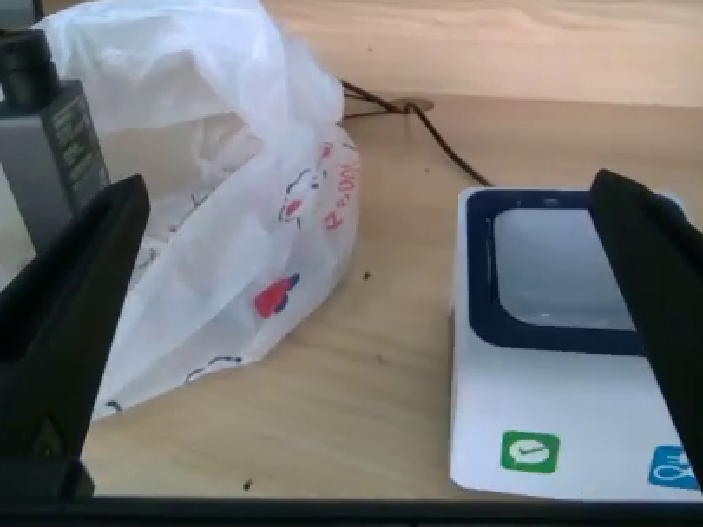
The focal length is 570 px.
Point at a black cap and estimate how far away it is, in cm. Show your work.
Position in the image: (25, 66)
Endpoints: (13, 34), (40, 107)
Size in pixels = √((40 − 13)² + (107 − 34)²) = 78 px
True size ≈ 4.4 cm
Depth = focal length × true size ÷ size in pixels = 570 × 4.4 ÷ 78 = 32.2 cm
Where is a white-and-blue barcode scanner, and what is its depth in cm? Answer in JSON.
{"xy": [568, 335], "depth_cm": 19.5}
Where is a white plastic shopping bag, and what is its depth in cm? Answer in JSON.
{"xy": [282, 233], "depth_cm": 29.8}
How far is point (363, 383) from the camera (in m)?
0.265
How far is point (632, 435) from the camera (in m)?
0.186
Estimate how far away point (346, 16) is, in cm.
60.0
